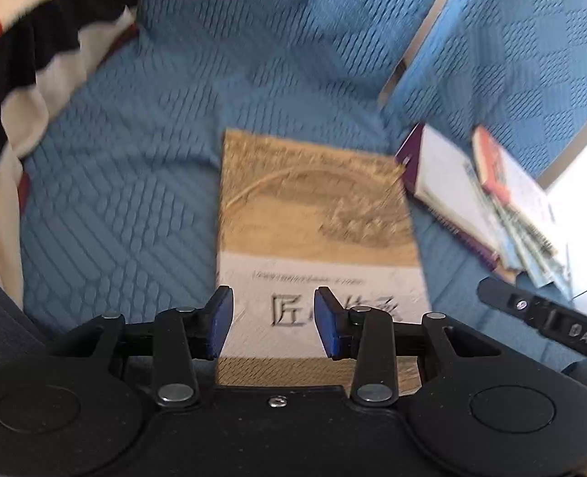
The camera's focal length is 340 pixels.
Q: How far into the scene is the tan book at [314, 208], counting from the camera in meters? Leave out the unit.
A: 0.300
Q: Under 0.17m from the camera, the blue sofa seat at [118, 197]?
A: No.
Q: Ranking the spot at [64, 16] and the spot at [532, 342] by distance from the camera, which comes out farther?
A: spot at [532, 342]
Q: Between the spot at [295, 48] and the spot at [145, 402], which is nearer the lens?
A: spot at [145, 402]
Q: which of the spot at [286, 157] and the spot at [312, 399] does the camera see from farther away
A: spot at [286, 157]
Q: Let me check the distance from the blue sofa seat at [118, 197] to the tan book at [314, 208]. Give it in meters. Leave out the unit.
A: 0.169
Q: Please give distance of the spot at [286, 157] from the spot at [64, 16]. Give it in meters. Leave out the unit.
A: 0.264
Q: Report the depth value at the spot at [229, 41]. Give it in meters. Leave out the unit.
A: 0.368
